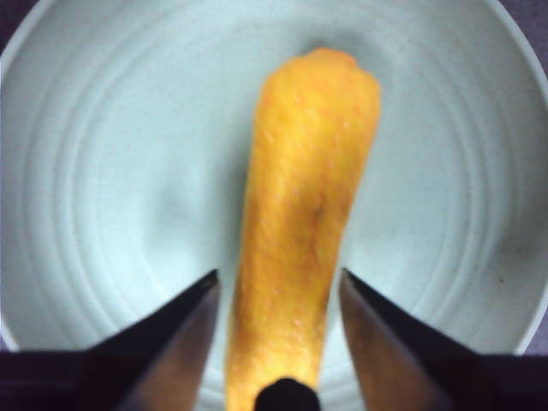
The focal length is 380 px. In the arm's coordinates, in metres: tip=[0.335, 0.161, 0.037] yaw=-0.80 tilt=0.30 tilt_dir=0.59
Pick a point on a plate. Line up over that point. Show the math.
Plate: pixel (130, 96)
Where the gripper would land: (280, 278)
Error right in the picture ≈ -0.056 m
Error up in the picture ≈ 0.064 m
Picture right, in the arm's axes = (cos(yaw), sin(yaw)) = (cos(-0.80), sin(-0.80)) = (0.697, -0.717)
Picture up, in the arm's axes = (-sin(yaw), cos(yaw)) = (0.717, 0.697)
Move = error right × picture right + error up × picture up = -0.056 × (0.697, -0.717) + 0.064 × (0.717, 0.697) = (0.007, 0.085) m
New position = tip + move = (0.335, 0.161) + (0.007, 0.085) = (0.342, 0.246) m
Length of the move = √(0.007² + 0.085²) = 0.085 m
Lined up before the move (within 0.02 m)? 0.085 ≥ 0.02, so no
